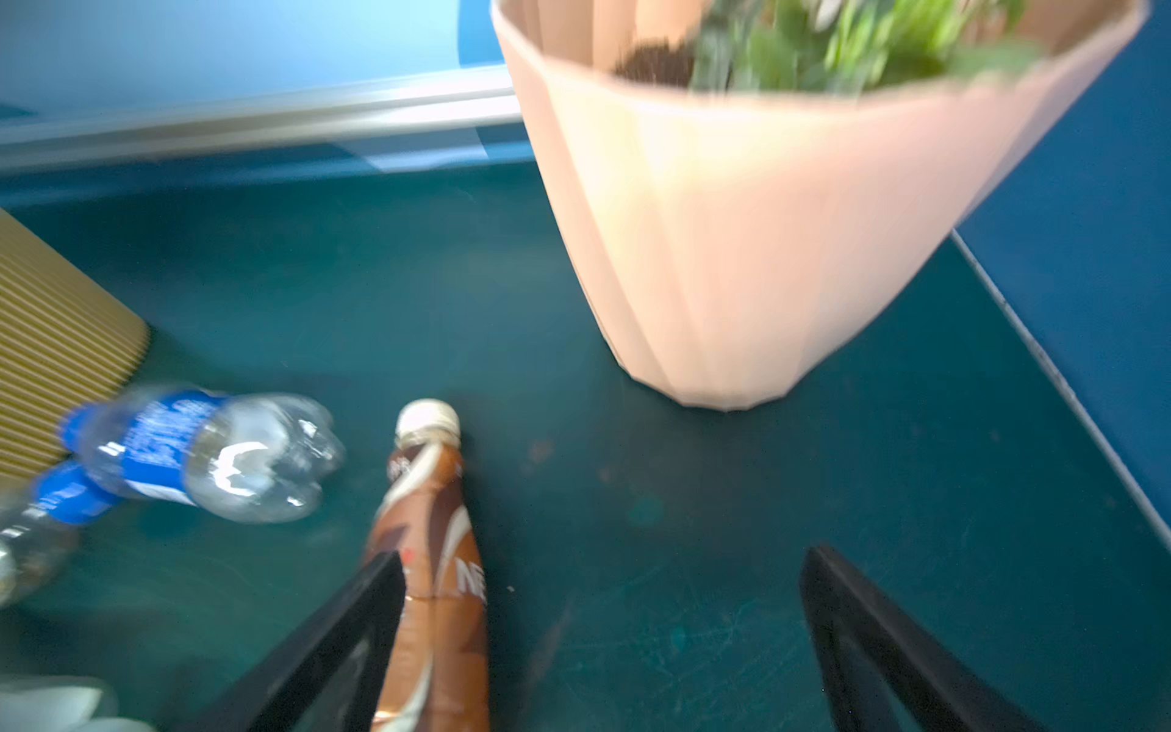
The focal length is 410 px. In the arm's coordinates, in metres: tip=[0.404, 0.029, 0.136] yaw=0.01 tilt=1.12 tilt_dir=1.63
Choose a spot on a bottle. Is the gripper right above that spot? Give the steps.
Bottle: at (238, 455)
Where the gripper would land: (609, 622)
Offset right in the picture ≈ -0.178 m
Offset up in the picture ≈ 0.063 m
Picture right, in the arm's axes = (cos(yaw), sin(yaw)) = (cos(0.01), sin(0.01)) = (1.000, 0.010)
Picture up, in the arm's axes = (-sin(yaw), cos(yaw)) = (-0.010, 1.000)
Move = offset right × picture right + offset up × picture up = -0.178 × (1.000, 0.010) + 0.063 × (-0.010, 1.000) = (-0.179, 0.061) m
Goal = tip + move = (0.404, 0.029) + (-0.179, 0.061) = (0.225, 0.090) m
Distance to move = √((-0.179)² + 0.061²) = 0.189 m
Lined up (within 0.02 m)? 0.189 ≥ 0.02, so no
